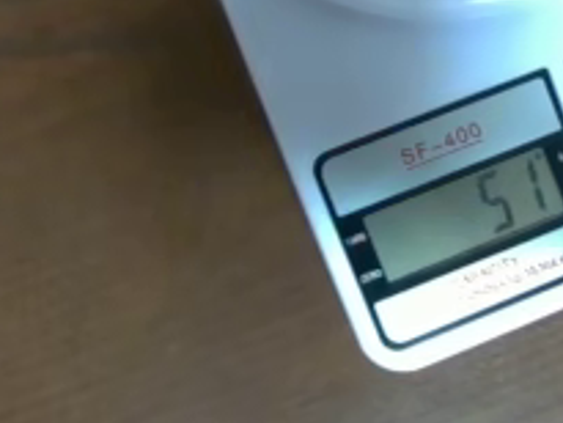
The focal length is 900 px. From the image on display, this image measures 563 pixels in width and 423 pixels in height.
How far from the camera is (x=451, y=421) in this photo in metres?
0.248

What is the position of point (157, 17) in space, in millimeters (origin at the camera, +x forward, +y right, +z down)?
(271, -34, -56)

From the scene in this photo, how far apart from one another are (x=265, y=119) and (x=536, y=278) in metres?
0.090

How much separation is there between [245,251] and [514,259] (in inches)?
3.01

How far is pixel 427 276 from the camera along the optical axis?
0.236 metres

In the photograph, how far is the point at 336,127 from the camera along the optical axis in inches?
9.43

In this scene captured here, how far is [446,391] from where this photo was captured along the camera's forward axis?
9.81 inches

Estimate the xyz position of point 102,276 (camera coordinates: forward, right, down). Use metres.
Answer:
(0.265, -0.048, 0.018)

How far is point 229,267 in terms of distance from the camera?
26.0cm

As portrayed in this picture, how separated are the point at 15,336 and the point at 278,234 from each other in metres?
0.077

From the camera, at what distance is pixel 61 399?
262 millimetres

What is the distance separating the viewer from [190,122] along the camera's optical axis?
10.48 inches

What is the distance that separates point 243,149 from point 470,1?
7.7cm

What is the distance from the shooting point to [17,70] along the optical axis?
0.274m

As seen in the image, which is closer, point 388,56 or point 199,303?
point 388,56

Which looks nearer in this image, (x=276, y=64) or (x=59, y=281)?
(x=276, y=64)
